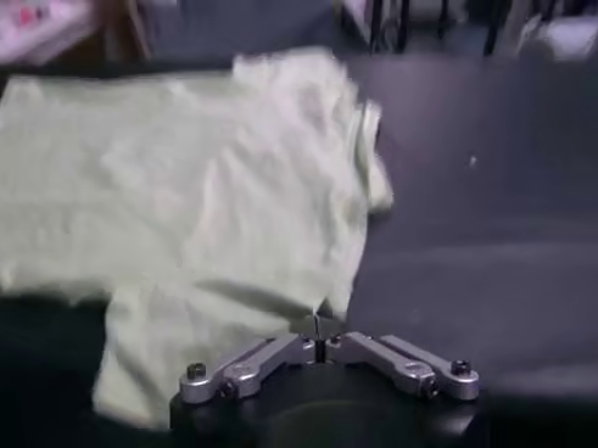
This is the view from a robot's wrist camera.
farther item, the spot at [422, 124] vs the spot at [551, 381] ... the spot at [422, 124]
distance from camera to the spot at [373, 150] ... 481 mm
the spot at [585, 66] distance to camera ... 649 mm
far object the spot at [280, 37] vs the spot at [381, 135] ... the spot at [280, 37]
